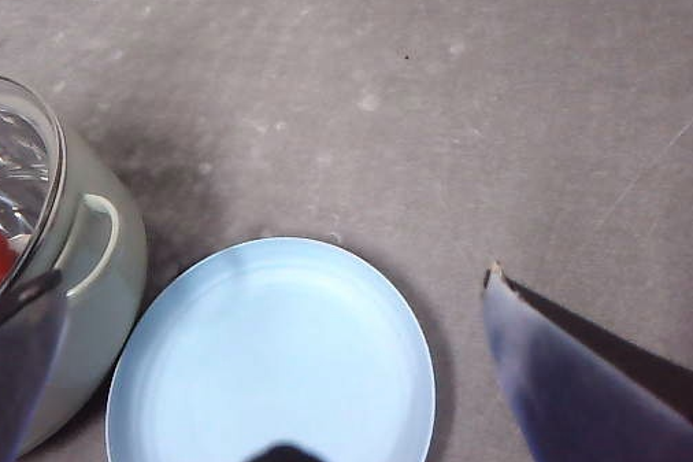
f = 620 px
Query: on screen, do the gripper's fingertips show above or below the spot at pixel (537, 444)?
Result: Above.
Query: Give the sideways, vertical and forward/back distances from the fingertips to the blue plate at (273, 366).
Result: 0.1 cm to the left, 18.9 cm down and 20.6 cm forward.
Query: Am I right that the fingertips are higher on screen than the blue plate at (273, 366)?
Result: Yes.
